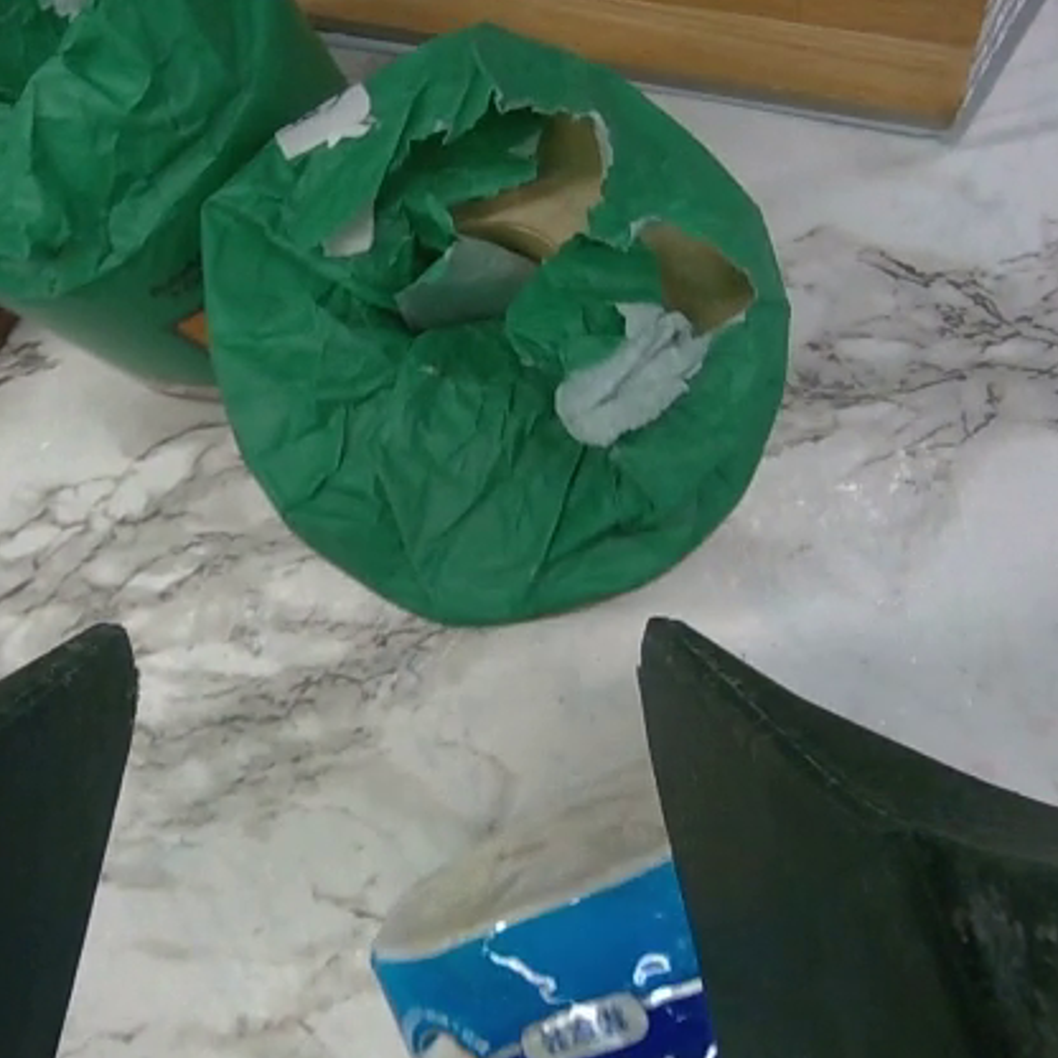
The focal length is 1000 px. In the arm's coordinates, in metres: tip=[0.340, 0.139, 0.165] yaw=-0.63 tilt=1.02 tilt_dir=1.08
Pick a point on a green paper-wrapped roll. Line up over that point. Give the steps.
Green paper-wrapped roll: pixel (52, 72)
Spot straight below the gripper: (519, 648)
Gap right in the picture ≈ -0.064 m
Gap up in the picture ≈ 0.107 m
Picture right, in the arm's axes = (cos(yaw), sin(yaw)) = (cos(-0.63), sin(-0.63)) = (0.808, -0.589)
Picture up, in the arm's axes = (-sin(yaw), cos(yaw)) = (0.589, 0.808)
Move = gap right * picture right + gap up * picture up = -0.064 * (0.808, -0.589) + 0.107 * (0.589, 0.808) = (0.011, 0.124) m
Goal = tip + move = (0.340, 0.139) + (0.011, 0.124) = (0.351, 0.263) m
Distance to move = sqrt(0.011^2 + 0.124^2) = 0.124 m
Already lined up (within 0.02 m)? 0.124 >= 0.02, so no
